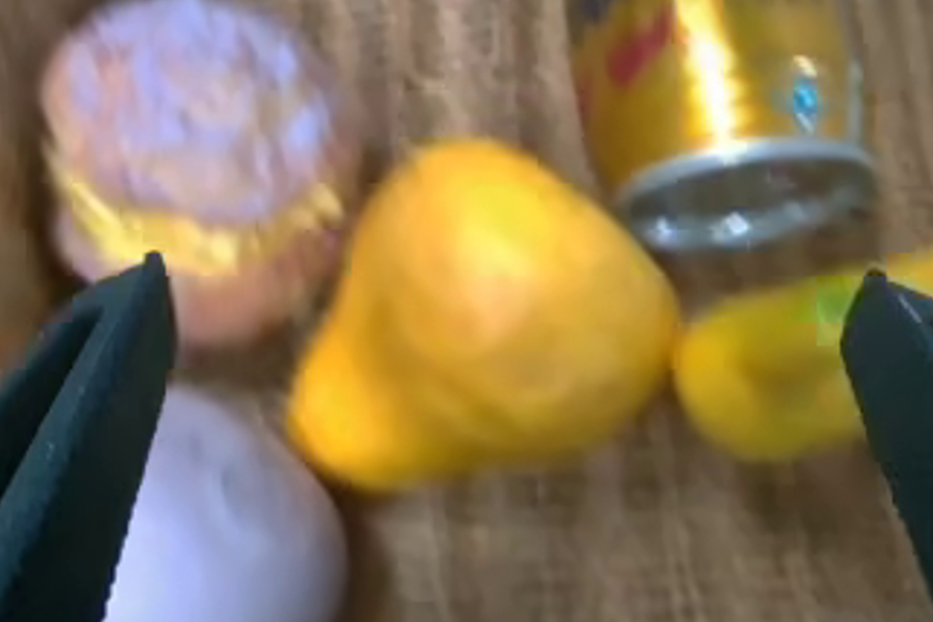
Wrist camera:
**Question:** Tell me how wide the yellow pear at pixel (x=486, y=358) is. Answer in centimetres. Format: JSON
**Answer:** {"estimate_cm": 6.8}

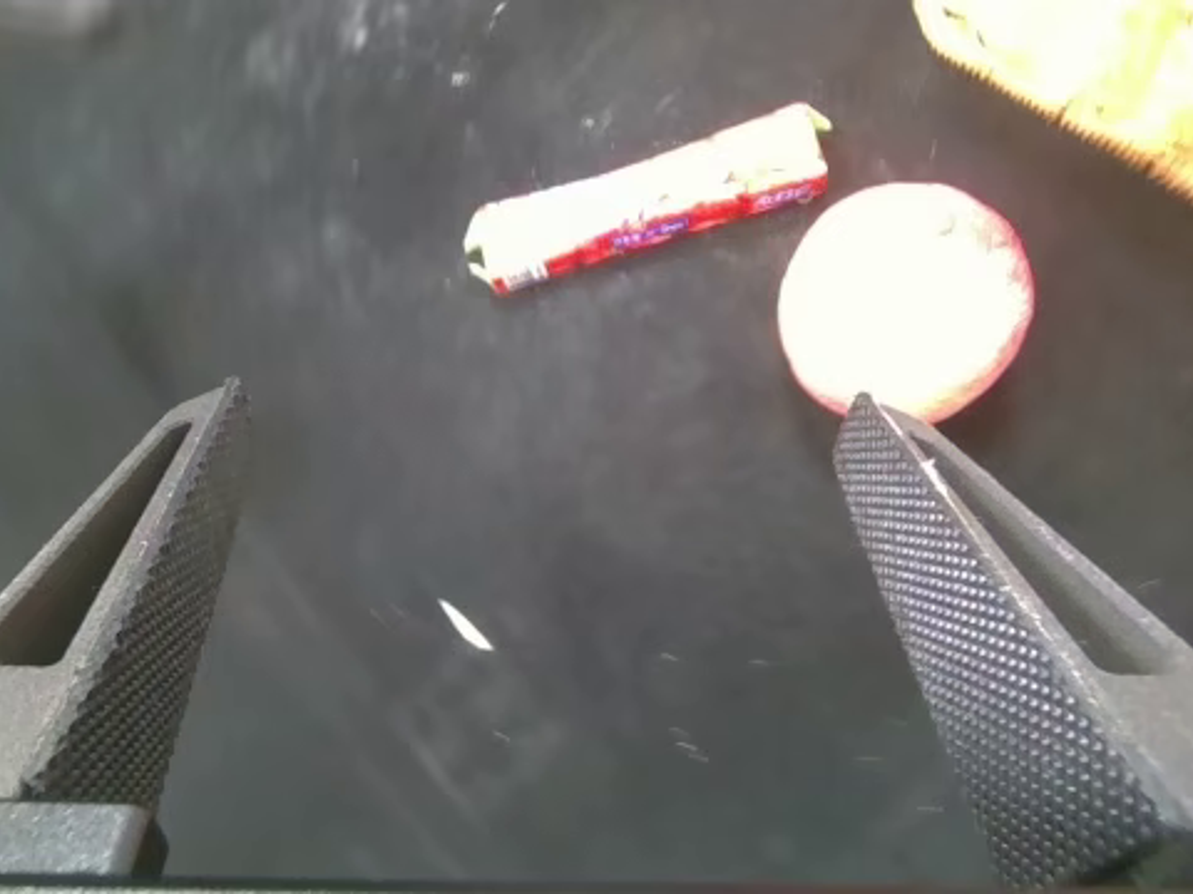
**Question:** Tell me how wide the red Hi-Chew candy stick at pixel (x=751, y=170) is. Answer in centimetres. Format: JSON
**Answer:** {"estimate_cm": 2.9}

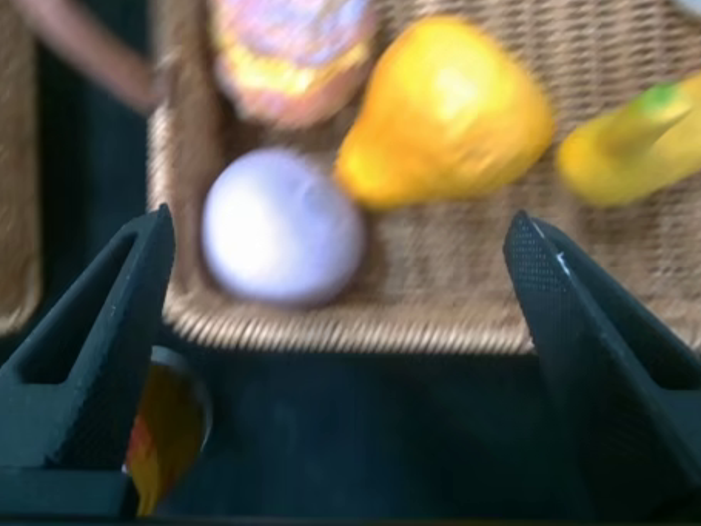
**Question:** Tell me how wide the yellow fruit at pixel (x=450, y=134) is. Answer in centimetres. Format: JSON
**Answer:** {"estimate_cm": 7.8}

